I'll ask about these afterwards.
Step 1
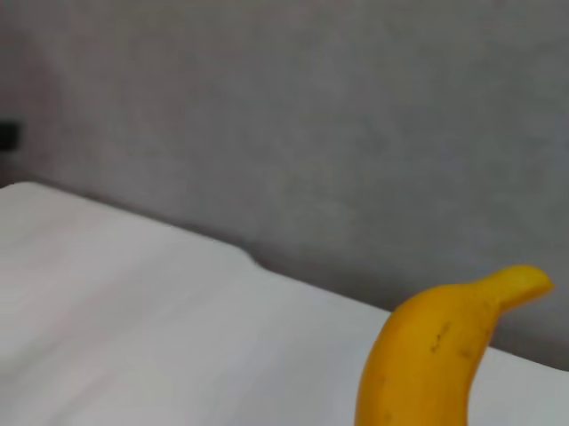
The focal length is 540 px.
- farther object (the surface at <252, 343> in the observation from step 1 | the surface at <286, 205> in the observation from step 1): surface at <286, 205> in the observation from step 1
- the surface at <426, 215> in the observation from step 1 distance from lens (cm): 53.0
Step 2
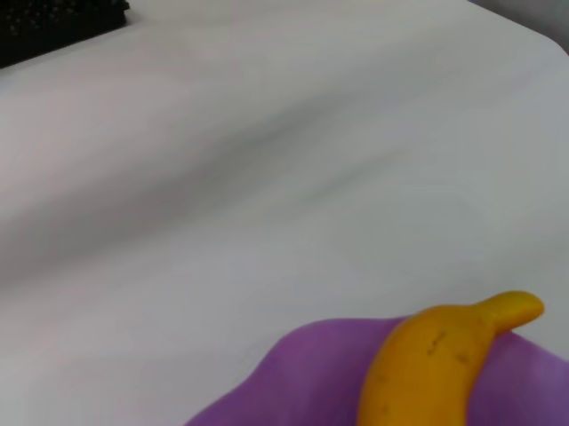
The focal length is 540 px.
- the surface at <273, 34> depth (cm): 52.7
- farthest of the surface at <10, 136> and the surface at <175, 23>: surface at <175, 23>
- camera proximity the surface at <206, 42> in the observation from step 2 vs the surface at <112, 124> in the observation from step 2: surface at <112, 124> in the observation from step 2
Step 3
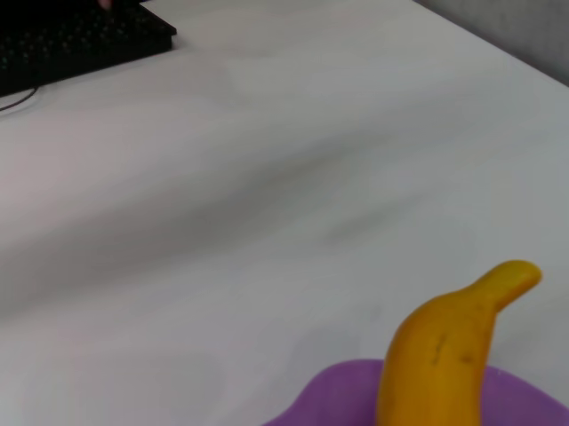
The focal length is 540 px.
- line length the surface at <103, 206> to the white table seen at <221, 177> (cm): 9.0
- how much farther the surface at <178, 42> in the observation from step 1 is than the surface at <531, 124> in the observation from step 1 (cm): 14.9
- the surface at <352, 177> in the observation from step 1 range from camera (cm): 55.4
